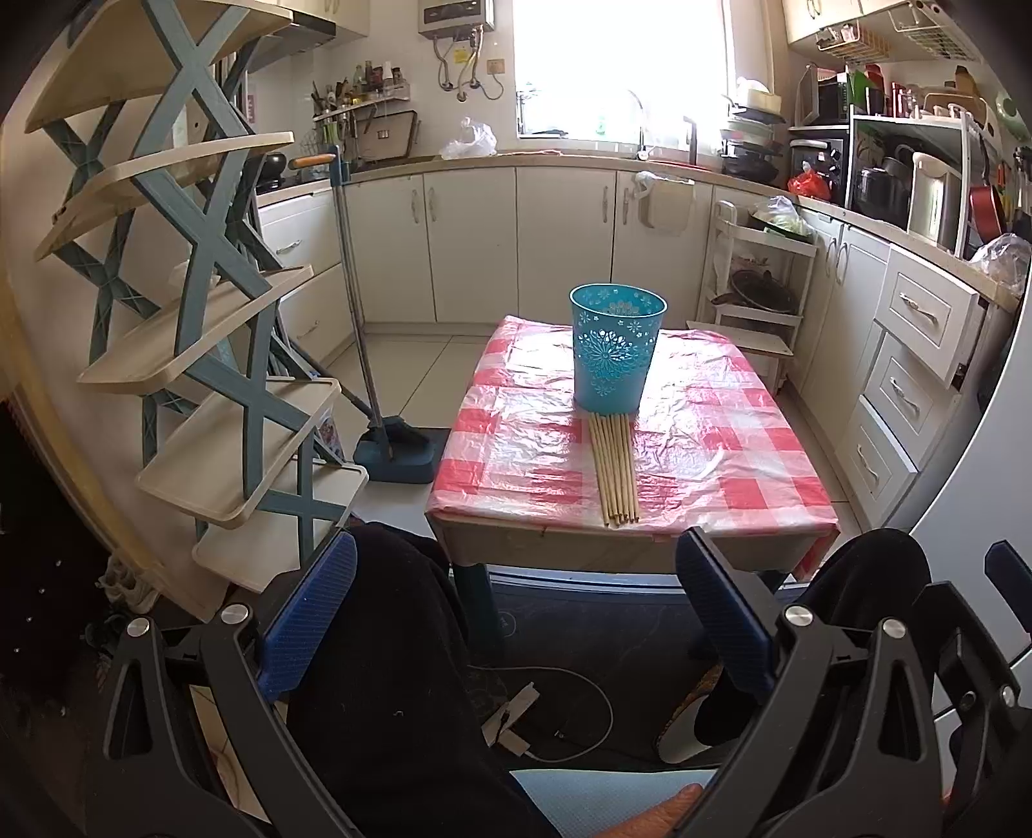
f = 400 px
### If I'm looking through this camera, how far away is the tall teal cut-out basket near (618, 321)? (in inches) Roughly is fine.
18 inches

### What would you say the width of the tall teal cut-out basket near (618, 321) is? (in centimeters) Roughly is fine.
11 centimeters

